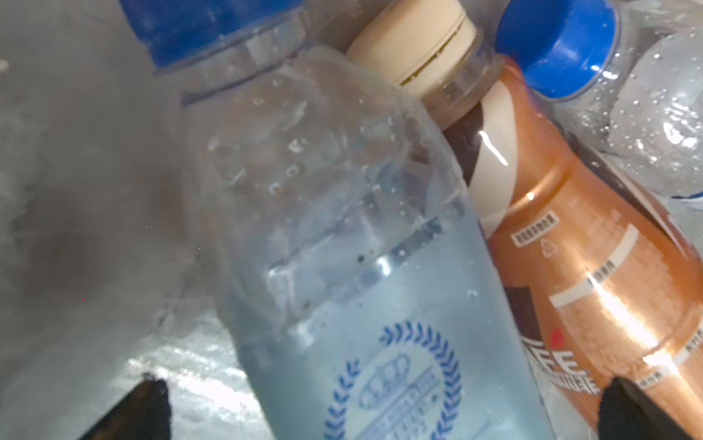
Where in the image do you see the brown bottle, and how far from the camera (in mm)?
[600,259], 122 mm

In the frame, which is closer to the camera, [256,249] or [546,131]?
[256,249]

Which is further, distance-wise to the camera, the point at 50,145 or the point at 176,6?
the point at 50,145

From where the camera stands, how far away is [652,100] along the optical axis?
13.1 cm

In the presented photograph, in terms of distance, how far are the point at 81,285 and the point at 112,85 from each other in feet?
0.144

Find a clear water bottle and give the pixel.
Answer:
(370, 274)

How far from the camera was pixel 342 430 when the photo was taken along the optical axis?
0.099 metres

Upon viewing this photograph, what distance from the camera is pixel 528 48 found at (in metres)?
0.129

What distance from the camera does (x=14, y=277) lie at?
0.385 ft

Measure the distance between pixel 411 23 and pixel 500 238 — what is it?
56mm

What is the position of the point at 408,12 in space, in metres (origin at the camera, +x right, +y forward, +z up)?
(0.014, 0.111, 0.046)

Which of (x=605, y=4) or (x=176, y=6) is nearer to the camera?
(x=176, y=6)

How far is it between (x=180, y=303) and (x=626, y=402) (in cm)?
10.2

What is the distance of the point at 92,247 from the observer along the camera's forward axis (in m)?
0.122

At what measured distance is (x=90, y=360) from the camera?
0.422 feet

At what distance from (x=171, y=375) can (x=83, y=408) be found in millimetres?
20

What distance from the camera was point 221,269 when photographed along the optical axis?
0.300 feet

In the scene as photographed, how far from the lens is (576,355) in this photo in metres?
0.133

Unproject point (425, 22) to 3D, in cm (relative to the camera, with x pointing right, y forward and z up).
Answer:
(1.8, 11.0, 4.4)
